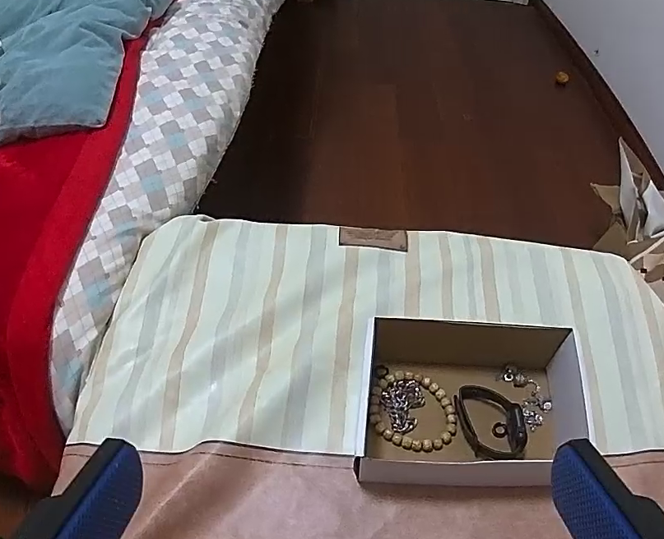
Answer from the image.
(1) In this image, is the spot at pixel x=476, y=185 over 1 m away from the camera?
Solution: Yes
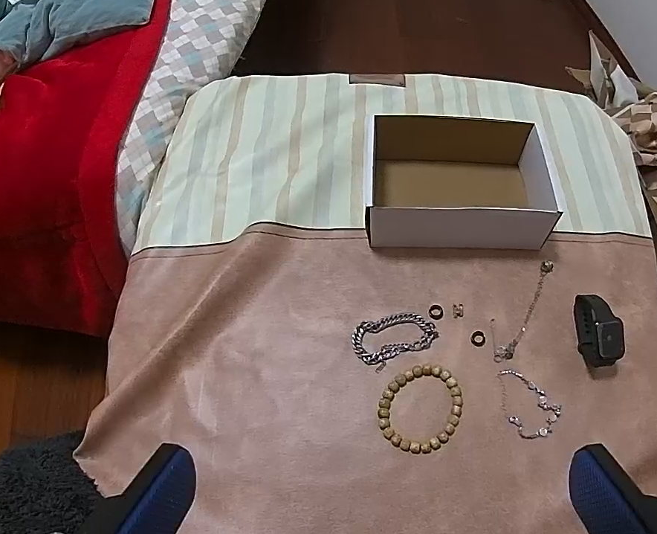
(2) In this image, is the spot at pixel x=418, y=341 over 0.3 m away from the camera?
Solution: Yes
